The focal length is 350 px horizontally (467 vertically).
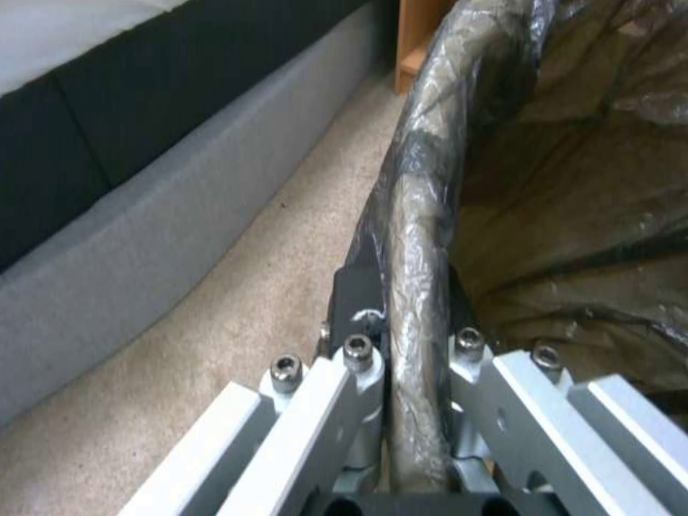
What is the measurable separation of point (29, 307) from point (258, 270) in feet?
1.019

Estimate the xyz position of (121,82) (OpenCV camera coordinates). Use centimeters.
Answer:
(-26.3, -15.6, 41.6)

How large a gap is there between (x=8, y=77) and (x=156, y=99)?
154mm

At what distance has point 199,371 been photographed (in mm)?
533

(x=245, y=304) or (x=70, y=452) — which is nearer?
(x=70, y=452)

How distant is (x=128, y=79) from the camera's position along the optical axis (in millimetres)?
422

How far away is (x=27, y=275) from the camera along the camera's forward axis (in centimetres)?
39.9

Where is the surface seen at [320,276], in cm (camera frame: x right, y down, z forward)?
(-3.9, 2.6, 62.2)

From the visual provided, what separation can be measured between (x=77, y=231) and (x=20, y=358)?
13.9 cm

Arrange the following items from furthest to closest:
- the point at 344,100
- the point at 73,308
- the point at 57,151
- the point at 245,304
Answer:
the point at 344,100 > the point at 245,304 > the point at 73,308 > the point at 57,151

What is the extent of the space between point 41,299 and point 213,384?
0.225 m

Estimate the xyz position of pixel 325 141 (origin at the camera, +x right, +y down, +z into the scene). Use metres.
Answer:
(-0.041, -0.202, 0.827)

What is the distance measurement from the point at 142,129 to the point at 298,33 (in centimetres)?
31.5

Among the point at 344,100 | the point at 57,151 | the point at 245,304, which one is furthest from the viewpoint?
the point at 344,100

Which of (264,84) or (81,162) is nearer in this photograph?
(81,162)

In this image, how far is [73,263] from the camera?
428mm

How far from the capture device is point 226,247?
2.126 feet

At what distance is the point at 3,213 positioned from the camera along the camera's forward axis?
1.212 feet

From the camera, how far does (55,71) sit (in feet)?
1.181

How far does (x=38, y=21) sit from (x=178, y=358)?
0.362 meters

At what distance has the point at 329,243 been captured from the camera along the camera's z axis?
663 mm

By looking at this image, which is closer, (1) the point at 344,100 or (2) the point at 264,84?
(2) the point at 264,84

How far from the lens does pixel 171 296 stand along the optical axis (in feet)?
1.867
